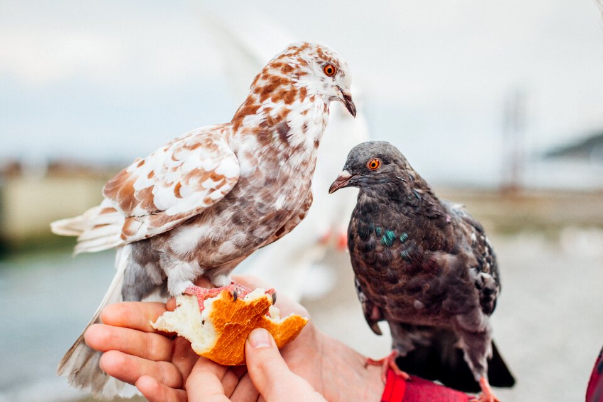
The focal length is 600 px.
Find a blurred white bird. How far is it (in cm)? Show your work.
Pixel: (328, 165)
Endpoints: (257, 14), (325, 291)
Size in the image = √((325 − 257)² + (291 − 14)²) = 285 px
Physical size ≈ 29.3 cm
Depth = focal length × physical size / size in the image = 600 × 29.3 / 285 = 61.7 cm
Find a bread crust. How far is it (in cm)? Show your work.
Pixel: (230, 325)
Endpoints: (153, 326), (305, 324)
Size in the image = √((305 − 153)² + (326 − 324)²) = 152 px
Physical size ≈ 9.9 cm
Depth = focal length × physical size / size in the image = 600 × 9.9 / 152 = 39.1 cm
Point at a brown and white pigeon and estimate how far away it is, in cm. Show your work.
Pixel: (212, 193)
Endpoints: (59, 371), (343, 59)
Size in the image = √((343 − 59)² + (371 − 59)²) = 422 px
Physical size ≈ 27.0 cm
Depth = focal length × physical size / size in the image = 600 × 27.0 / 422 = 38.4 cm
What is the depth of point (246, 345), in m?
0.403
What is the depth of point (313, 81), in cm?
37.3
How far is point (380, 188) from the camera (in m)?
0.401
